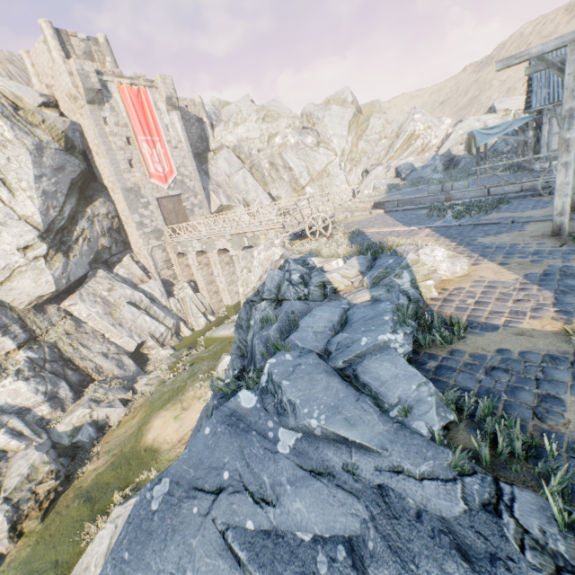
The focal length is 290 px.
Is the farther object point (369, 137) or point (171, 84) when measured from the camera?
point (369, 137)

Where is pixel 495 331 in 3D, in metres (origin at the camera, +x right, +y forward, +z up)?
(3.00, 4.15, -0.64)

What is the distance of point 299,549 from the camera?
1947mm

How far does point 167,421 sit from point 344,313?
14.0 metres

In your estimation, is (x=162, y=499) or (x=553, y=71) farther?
(x=553, y=71)

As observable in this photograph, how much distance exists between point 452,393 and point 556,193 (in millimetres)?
6727

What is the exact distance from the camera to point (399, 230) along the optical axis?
11109 mm

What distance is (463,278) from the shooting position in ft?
19.7

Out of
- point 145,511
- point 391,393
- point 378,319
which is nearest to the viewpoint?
point 145,511

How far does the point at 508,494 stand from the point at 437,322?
2575 mm

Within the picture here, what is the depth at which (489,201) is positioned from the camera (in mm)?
11266

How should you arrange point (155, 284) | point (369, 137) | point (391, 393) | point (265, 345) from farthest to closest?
1. point (369, 137)
2. point (155, 284)
3. point (265, 345)
4. point (391, 393)

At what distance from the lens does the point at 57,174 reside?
21.7 metres

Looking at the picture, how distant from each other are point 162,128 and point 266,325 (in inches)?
1188

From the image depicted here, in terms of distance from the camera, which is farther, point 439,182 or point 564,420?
point 439,182

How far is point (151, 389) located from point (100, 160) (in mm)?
20097

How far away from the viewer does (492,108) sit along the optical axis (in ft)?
124

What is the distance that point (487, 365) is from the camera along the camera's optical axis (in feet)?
11.8

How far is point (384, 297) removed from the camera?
5.36 m

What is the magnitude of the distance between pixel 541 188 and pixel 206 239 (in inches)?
866

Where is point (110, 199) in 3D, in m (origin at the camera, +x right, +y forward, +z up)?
(-16.02, 26.09, 7.95)

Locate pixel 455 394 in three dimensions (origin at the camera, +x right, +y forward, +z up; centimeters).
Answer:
(168, 289, -108)

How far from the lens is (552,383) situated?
313 centimetres
